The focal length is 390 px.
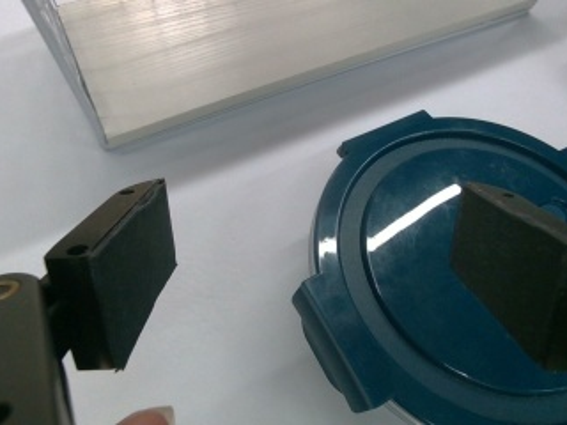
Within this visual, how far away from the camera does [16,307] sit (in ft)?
0.206

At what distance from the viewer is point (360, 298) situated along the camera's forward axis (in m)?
0.146

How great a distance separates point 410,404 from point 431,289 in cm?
4.3

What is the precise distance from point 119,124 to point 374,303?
0.653 feet

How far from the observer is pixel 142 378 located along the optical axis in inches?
7.43

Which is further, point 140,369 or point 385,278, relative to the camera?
point 140,369

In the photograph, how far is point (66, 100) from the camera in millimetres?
277

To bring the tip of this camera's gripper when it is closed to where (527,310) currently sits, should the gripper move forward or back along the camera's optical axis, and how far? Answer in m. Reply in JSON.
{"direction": "back", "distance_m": 0.026}

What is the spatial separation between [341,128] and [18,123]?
22.3cm

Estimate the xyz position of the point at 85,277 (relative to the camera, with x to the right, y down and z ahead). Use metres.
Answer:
(-0.036, 0.012, 0.070)

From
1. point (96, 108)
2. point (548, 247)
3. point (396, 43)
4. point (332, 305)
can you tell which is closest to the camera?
point (548, 247)

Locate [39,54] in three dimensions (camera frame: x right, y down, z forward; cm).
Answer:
(-18.9, -12.3, 29.9)

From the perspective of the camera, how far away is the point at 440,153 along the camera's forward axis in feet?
0.599

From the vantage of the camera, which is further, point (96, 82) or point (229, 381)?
point (96, 82)

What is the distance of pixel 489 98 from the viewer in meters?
0.302

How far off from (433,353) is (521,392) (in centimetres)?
3.2

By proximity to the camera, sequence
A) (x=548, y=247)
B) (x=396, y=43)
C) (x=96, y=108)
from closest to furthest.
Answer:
(x=548, y=247) < (x=96, y=108) < (x=396, y=43)

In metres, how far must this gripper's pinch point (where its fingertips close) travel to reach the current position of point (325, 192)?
0.062

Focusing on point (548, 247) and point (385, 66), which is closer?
point (548, 247)

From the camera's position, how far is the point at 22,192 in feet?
0.774

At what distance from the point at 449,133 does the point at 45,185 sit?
0.237m

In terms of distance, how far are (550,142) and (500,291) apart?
0.832ft

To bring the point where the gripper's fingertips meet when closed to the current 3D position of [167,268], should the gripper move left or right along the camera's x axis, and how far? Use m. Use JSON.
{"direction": "left", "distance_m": 0.037}

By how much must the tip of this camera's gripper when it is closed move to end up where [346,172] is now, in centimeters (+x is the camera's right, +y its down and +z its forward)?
(2.3, -1.3, 6.6)

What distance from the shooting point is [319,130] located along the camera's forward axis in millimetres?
276

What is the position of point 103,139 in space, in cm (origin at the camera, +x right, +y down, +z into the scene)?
(-11.5, -4.7, 24.6)

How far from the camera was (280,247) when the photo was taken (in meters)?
0.228
